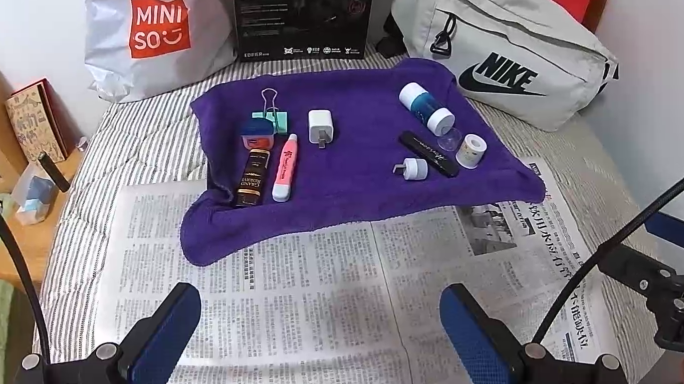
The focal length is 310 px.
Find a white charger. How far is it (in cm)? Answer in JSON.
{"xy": [320, 127], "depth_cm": 33.1}
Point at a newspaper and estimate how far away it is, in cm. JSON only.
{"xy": [304, 328], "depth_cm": 23.1}
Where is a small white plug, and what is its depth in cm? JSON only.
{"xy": [413, 167], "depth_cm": 30.7}
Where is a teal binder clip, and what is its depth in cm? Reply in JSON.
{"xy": [274, 117], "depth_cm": 34.7}
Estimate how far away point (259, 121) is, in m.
0.320
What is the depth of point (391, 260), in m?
0.273
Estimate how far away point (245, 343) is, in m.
0.221
